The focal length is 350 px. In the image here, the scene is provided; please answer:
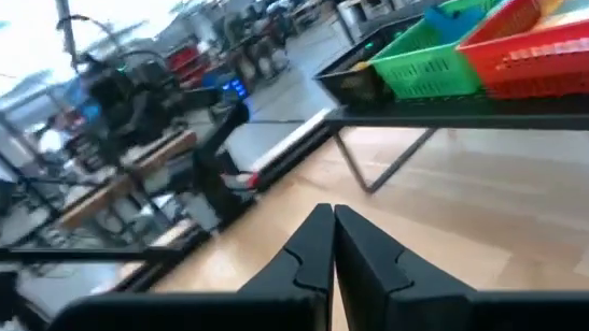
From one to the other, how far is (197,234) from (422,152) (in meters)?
0.433

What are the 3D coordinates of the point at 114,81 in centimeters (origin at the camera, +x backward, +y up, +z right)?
(-50.4, 12.1, -25.7)

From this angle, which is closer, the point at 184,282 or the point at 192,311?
the point at 192,311

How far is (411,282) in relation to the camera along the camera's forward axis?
0.062 metres

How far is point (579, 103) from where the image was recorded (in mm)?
232

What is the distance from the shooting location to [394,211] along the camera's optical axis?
1.513 ft

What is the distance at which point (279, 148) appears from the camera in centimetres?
85.5

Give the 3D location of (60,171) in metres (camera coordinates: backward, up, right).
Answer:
(-2.104, -0.035, -1.388)

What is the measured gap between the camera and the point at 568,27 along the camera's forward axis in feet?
0.731

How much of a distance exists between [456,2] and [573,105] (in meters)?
0.224

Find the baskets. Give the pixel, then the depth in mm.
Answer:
[563,43], 229 mm

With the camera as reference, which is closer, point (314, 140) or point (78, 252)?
point (78, 252)

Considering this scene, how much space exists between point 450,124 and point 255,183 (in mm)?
476

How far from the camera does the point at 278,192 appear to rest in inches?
27.10

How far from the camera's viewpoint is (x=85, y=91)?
1.629 ft

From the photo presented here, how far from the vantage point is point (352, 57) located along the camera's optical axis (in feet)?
1.625

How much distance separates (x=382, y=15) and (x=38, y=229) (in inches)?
137.29

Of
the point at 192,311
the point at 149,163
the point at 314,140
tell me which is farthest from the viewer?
the point at 149,163
